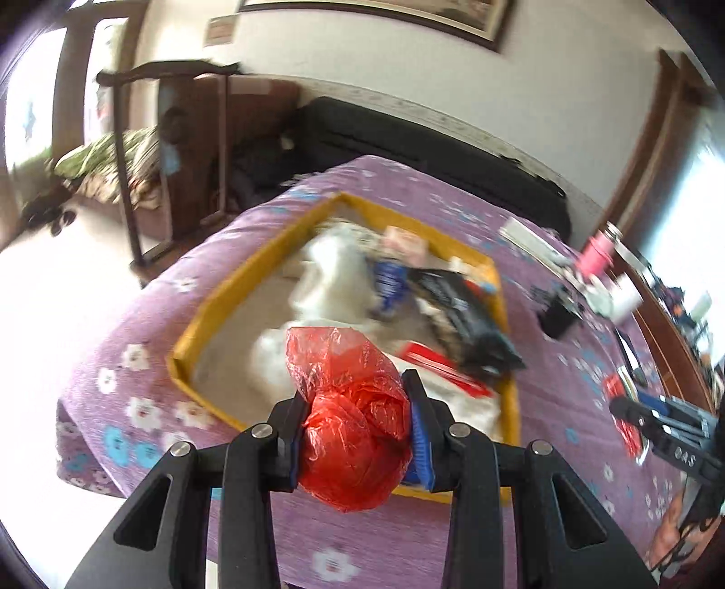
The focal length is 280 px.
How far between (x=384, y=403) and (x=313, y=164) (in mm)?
1665

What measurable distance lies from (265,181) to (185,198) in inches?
25.04

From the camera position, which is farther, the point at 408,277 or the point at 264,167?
the point at 264,167

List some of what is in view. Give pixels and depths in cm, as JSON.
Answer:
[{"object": "crumpled red plastic bag", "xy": [351, 417], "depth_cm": 8.4}, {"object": "yellow tray", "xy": [234, 290], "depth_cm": 20.0}]

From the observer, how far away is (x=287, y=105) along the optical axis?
1.362m

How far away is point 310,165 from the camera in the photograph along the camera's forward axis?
1.491m

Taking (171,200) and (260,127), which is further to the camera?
(260,127)

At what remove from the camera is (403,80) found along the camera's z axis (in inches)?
52.42

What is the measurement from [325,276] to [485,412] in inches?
6.21

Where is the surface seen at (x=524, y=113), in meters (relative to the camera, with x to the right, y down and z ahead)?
(1.049, -1.231, 1.248)

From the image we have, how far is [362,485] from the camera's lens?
0.075 m

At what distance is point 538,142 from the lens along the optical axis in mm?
1329

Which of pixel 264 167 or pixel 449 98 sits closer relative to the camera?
pixel 264 167

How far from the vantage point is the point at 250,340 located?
0.661ft

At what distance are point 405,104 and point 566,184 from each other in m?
1.223

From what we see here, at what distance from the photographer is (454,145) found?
4.520ft

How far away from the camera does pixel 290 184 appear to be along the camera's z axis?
50.66 inches

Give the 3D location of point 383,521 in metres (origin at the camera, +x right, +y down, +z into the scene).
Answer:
(0.013, 0.129, 0.128)
